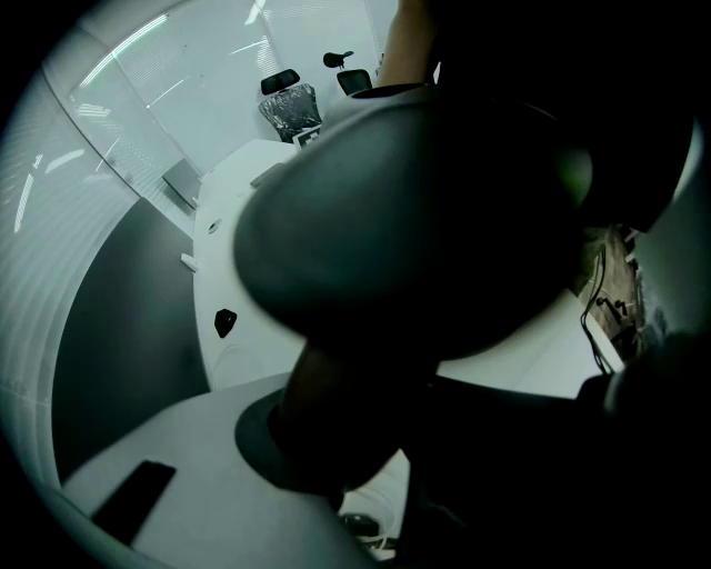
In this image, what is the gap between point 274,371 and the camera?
218 mm

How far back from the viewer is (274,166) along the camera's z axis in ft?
1.753

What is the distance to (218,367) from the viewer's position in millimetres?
236

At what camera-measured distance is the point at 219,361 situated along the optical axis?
0.241 meters

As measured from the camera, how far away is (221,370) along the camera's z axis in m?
0.233

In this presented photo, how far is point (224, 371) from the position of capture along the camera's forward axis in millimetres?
231

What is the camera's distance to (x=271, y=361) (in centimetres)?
22.5

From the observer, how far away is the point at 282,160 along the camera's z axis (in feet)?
1.862
